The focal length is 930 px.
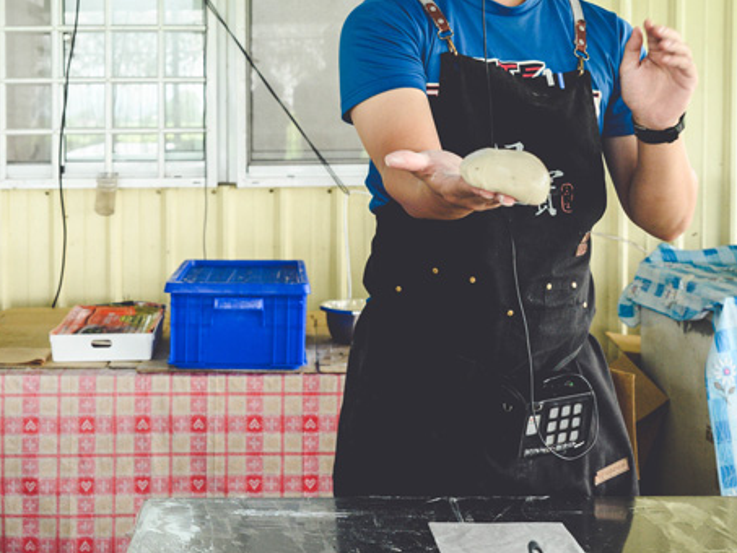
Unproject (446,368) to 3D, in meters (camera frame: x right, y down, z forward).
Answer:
(0.13, 0.15, 1.59)

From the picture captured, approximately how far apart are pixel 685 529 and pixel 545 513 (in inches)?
7.8

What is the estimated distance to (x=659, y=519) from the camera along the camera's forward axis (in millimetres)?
1383

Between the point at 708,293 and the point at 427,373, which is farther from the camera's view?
the point at 708,293

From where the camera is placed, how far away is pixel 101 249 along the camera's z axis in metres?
3.35

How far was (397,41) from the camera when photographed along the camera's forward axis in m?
1.54

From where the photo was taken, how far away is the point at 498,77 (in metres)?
1.57

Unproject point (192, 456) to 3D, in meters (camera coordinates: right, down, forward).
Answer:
(-0.50, 0.51, 2.74)

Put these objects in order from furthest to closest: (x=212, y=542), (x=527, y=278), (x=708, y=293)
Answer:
(x=708, y=293)
(x=527, y=278)
(x=212, y=542)

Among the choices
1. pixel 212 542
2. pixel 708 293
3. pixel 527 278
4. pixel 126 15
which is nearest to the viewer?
pixel 212 542

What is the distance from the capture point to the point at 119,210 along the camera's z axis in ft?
10.9

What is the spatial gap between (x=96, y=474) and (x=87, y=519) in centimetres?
13

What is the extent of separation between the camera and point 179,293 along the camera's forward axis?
2.71m

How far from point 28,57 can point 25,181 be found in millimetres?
444

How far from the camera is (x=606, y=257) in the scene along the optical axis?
11.0ft

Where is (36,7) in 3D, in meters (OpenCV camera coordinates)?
(-1.18, -0.96, 3.28)

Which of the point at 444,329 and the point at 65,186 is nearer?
the point at 444,329

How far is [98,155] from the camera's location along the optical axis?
10.9 feet

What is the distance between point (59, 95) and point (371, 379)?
211 centimetres

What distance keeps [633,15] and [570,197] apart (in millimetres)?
1898

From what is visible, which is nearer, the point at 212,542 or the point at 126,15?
the point at 212,542

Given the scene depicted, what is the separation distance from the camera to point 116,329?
285cm

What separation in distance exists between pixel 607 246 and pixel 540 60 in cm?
187
